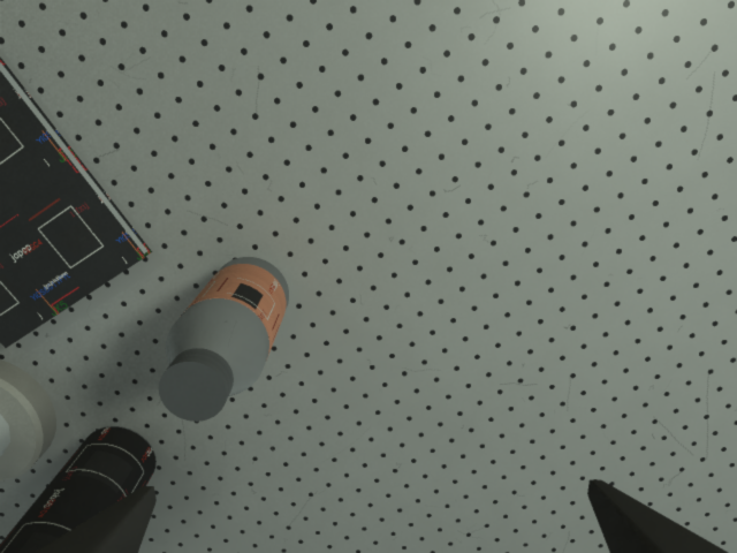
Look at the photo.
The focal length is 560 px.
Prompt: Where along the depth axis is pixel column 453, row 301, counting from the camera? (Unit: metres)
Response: 0.364

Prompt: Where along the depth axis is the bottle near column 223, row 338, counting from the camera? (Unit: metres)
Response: 0.263

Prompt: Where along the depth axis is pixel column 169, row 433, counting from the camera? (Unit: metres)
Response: 0.398

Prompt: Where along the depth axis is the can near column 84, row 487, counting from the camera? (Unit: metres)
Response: 0.333

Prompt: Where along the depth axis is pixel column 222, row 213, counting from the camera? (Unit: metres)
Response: 0.346

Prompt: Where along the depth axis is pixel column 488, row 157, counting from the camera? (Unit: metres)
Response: 0.334

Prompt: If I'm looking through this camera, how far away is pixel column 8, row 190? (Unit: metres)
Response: 0.331

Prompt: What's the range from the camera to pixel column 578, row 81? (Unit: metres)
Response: 0.320

